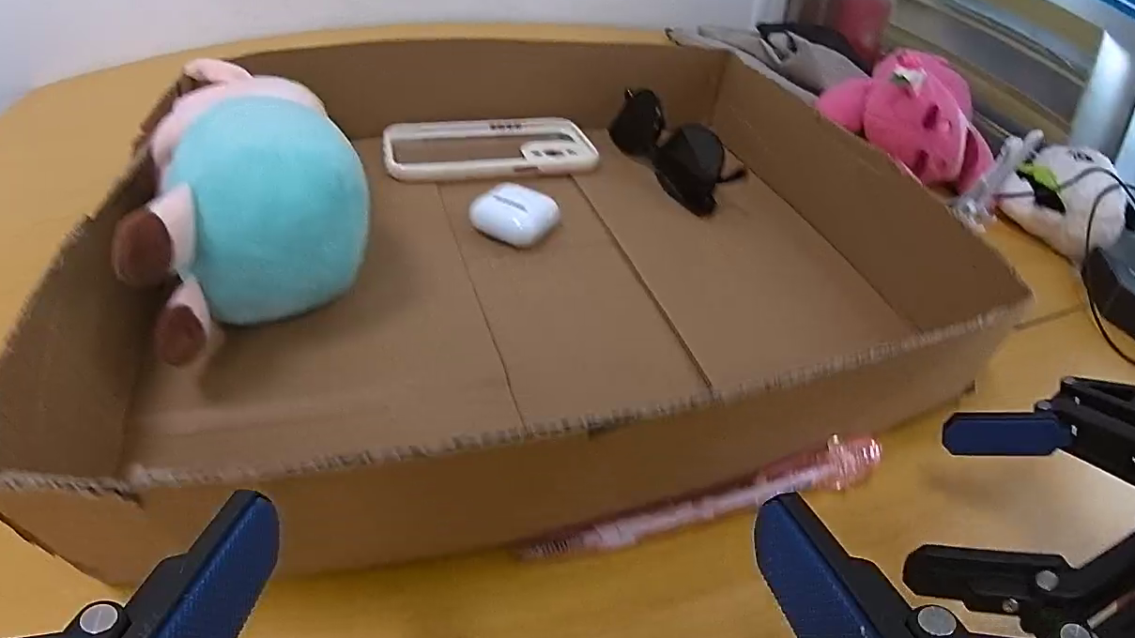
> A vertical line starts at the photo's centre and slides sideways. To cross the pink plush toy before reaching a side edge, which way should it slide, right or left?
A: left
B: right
B
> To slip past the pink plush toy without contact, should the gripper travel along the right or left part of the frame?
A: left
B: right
A
